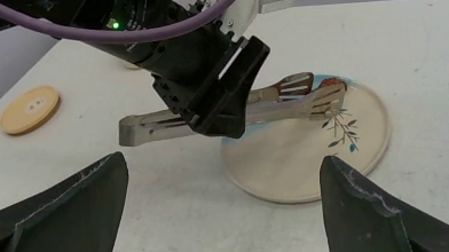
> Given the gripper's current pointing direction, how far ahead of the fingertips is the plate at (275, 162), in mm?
Roughly 212 mm.
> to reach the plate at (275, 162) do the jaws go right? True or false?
True.
